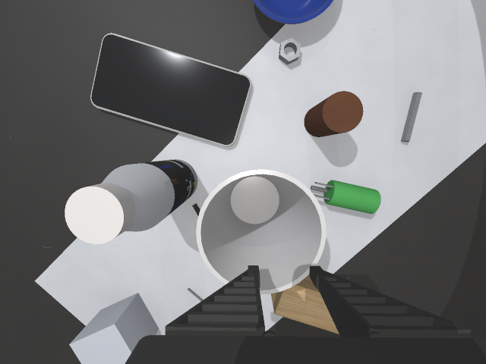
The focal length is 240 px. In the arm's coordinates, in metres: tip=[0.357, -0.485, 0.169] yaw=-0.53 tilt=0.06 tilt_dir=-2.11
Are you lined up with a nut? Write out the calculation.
Nut: at (294, 46)
Spot straight below the gripper: (269, 226)
Offset right in the picture ≈ 0.023 m
Offset up in the picture ≈ 0.180 m
Picture right, in the arm's axes = (cos(yaw), sin(yaw)) = (cos(-0.53), sin(-0.53)) = (0.863, -0.506)
Picture up, in the arm's axes = (-sin(yaw), cos(yaw)) = (0.506, 0.863)
Move = offset right × picture right + offset up × picture up = 0.023 × (0.863, -0.506) + 0.180 × (0.506, 0.863) = (0.111, 0.144) m
New position = tip + move = (0.357, -0.485) + (0.111, 0.144) = (0.468, -0.341) m
Distance to move = √(0.111² + 0.144²) = 0.182 m
Lined up (within 0.02 m)? 0.182 ≥ 0.02, so no
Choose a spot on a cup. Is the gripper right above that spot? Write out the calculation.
Cup: at (261, 229)
Spot straight below the gripper: (269, 226)
Offset right in the picture ≈ -0.008 m
Offset up in the picture ≈ -0.004 m
Picture right, in the arm's axes = (cos(yaw), sin(yaw)) = (cos(-0.53), sin(-0.53)) = (0.863, -0.506)
Picture up, in the arm's axes = (-sin(yaw), cos(yaw)) = (0.506, 0.863)
Move = offset right × picture right + offset up × picture up = -0.008 × (0.863, -0.506) + (-0.004) × (0.506, 0.863) = (-0.009, 0.001) m
New position = tip + move = (0.357, -0.485) + (-0.009, 0.001) = (0.348, -0.484) m
Distance to move = √((-0.009)² + 0.001²) = 0.009 m
Lined up (within 0.02 m)? 0.009 < 0.02, so yes
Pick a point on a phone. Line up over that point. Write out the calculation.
Phone: at (169, 90)
Spot straight below the gripper: (269, 226)
Offset right in the picture ≈ -0.103 m
Offset up in the picture ≈ 0.138 m
Picture right, in the arm's axes = (cos(yaw), sin(yaw)) = (cos(-0.53), sin(-0.53)) = (0.863, -0.506)
Picture up, in the arm's axes = (-sin(yaw), cos(yaw)) = (0.506, 0.863)
Move = offset right × picture right + offset up × picture up = -0.103 × (0.863, -0.506) + 0.138 × (0.506, 0.863) = (-0.019, 0.171) m
New position = tip + move = (0.357, -0.485) + (-0.019, 0.171) = (0.338, -0.314) m
Distance to move = √((-0.019)² + 0.171²) = 0.172 m
Lined up already (within 0.02 m)? 0.172 ≥ 0.02, so no
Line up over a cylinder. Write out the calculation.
Cylinder: at (334, 114)
Spot straight below the gripper: (269, 226)
Offset right in the picture ≈ 0.046 m
Offset up in the picture ≈ 0.106 m
Picture right, in the arm's axes = (cos(yaw), sin(yaw)) = (cos(-0.53), sin(-0.53)) = (0.863, -0.506)
Picture up, in the arm's axes = (-sin(yaw), cos(yaw)) = (0.506, 0.863)
Move = offset right × picture right + offset up × picture up = 0.046 × (0.863, -0.506) + 0.106 × (0.506, 0.863) = (0.093, 0.068) m
New position = tip + move = (0.357, -0.485) + (0.093, 0.068) = (0.450, -0.417) m
Distance to move = √(0.093² + 0.068²) = 0.115 m
Lined up already (within 0.02 m)? 0.115 ≥ 0.02, so no
